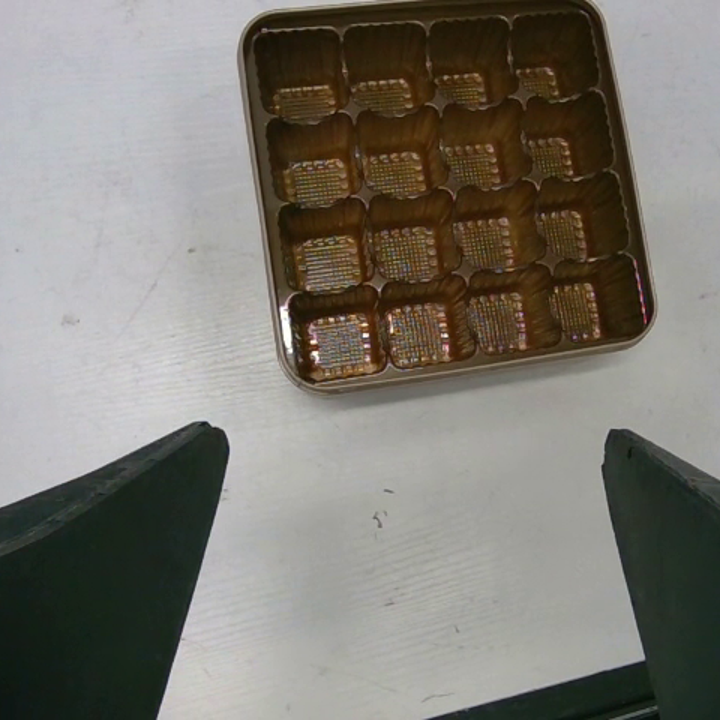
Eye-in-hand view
Question: lateral delta fingertips to the empty brown gridded tin at (446, 195)
Answer: 0.010m right

Question: How far forward must the end effector still travel before its fingertips draw even with the empty brown gridded tin at (446, 195)?
Answer: About 0.204m

